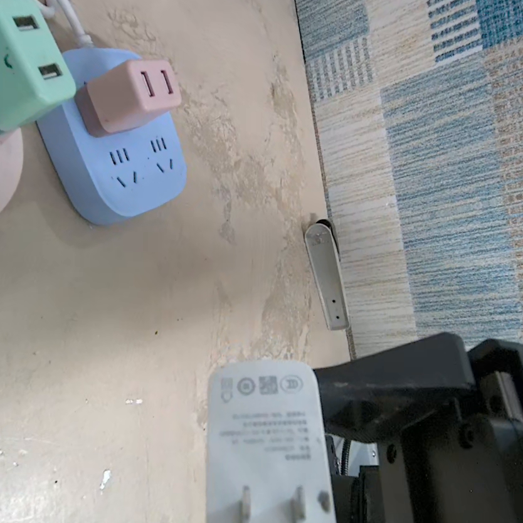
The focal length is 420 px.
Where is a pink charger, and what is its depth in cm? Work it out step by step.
Pixel: (132, 94)
Edges: (83, 119), (174, 73)
Size in the image = √((174 − 83)² + (119 − 73)²) = 102 px
Actual size ≈ 5.8 cm
Distance = focal length × actual size / size in the image = 420 × 5.8 / 102 = 23.9 cm
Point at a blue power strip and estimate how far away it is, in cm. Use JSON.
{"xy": [123, 172], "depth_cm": 27.0}
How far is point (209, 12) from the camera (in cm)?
44.3
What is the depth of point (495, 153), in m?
0.60
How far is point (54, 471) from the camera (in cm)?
24.1
